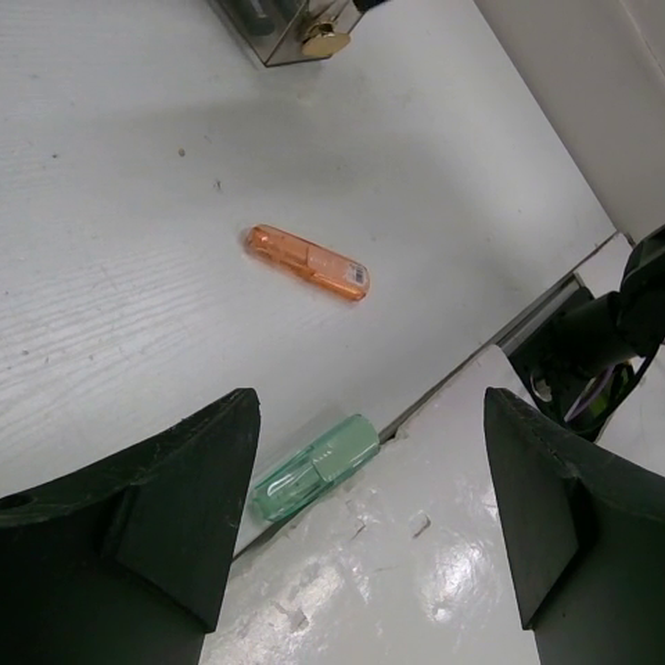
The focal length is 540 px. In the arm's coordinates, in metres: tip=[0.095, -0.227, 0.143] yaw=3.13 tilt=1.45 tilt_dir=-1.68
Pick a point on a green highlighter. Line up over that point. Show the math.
Green highlighter: at (322, 464)
Going straight down, the gripper lands at: (186, 501)
Error right in the picture ≈ 0.065 m
Error up in the picture ≈ 0.027 m
Picture right, in the arm's axes = (cos(yaw), sin(yaw)) = (cos(3.13), sin(3.13)) = (-1.000, 0.012)
Picture up, in the arm's axes = (-sin(yaw), cos(yaw)) = (-0.012, -1.000)
Move = error right × picture right + error up × picture up = 0.065 × (-1.000, 0.012) + 0.027 × (-0.012, -1.000) = (-0.065, -0.026) m
New position = tip + move = (0.095, -0.227) + (-0.065, -0.026) = (0.030, -0.253) m
Distance to move = √((-0.065)² + (-0.026)²) = 0.070 m
Lined up to begin with (within 0.02 m)? 0.070 ≥ 0.02, so no
